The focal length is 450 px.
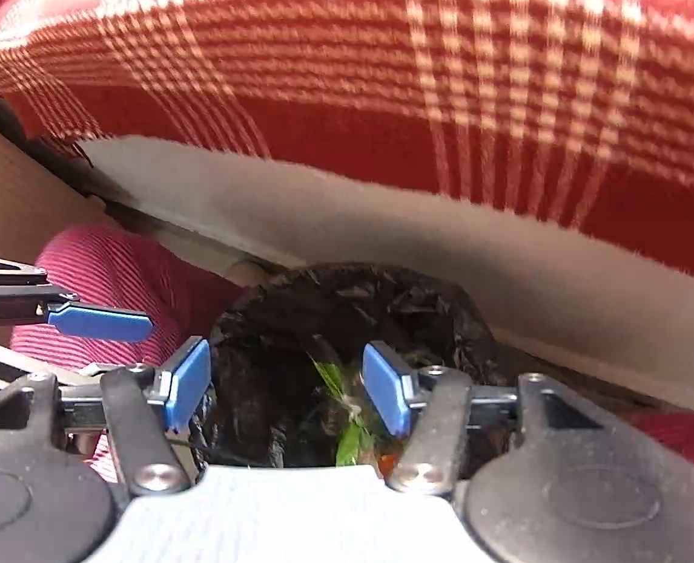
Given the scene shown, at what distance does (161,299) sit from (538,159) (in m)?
0.382

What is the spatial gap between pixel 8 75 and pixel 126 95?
17.6 cm

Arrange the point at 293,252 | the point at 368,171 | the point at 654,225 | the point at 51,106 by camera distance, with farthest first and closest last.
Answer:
the point at 293,252 → the point at 51,106 → the point at 368,171 → the point at 654,225

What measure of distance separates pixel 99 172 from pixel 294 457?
0.639 meters

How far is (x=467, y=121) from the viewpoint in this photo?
186 mm

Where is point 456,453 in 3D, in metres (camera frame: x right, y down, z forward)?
(0.018, 0.028, 0.069)

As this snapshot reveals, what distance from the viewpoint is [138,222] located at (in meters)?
0.932

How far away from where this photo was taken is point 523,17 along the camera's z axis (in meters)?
0.124

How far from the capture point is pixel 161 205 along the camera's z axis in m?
0.803

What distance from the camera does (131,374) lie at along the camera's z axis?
91 millimetres

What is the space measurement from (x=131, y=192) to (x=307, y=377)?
563 mm

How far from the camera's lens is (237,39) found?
0.194m

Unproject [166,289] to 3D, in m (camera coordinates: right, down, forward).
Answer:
(-0.190, 0.011, 0.451)

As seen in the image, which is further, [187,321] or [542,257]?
[187,321]

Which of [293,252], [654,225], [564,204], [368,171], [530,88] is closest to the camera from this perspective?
[530,88]

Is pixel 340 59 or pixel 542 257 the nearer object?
pixel 340 59

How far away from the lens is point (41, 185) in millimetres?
693

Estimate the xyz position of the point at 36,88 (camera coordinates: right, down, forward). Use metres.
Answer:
(-0.293, -0.181, 0.326)

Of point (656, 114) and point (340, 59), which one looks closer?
point (656, 114)

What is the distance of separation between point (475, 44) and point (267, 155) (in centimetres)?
18.8

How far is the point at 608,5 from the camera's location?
4.21 inches

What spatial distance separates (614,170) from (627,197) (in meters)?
0.019

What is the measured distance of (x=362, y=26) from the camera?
15.9 cm
